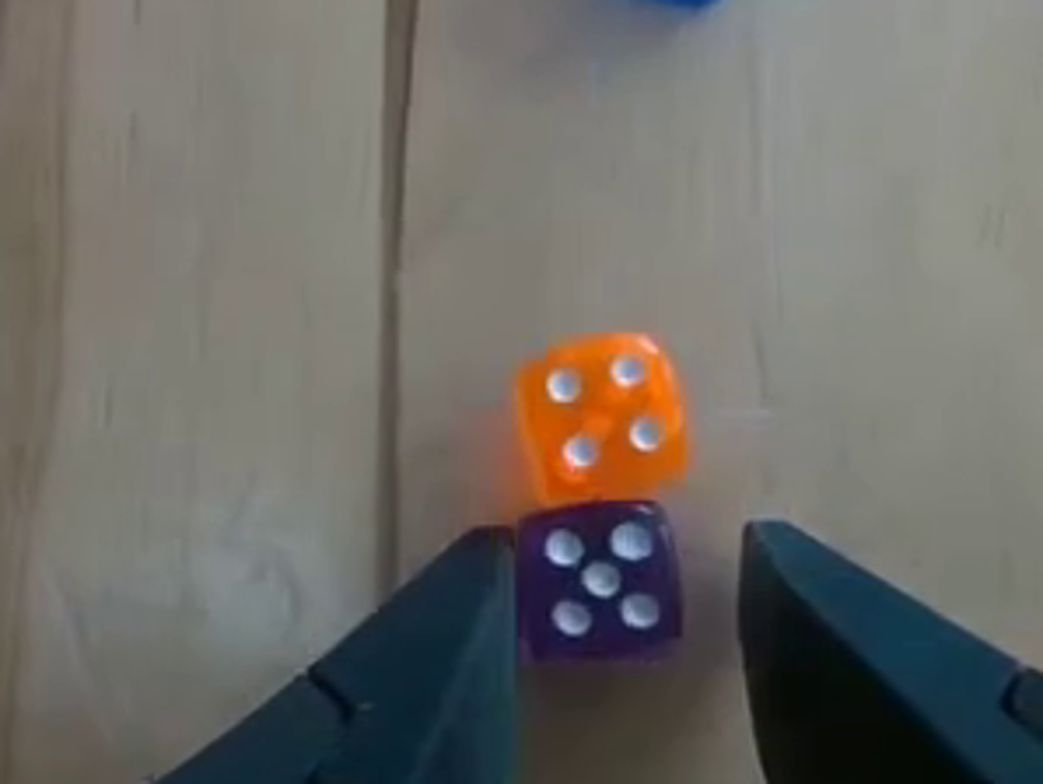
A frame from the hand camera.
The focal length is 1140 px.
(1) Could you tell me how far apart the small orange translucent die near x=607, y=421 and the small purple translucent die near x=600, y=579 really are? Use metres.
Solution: 0.014 m
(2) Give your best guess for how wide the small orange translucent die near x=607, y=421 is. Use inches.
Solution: 0.6 in
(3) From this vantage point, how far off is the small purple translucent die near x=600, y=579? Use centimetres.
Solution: 10.2 cm
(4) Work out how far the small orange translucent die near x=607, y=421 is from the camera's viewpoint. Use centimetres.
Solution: 10.2 cm
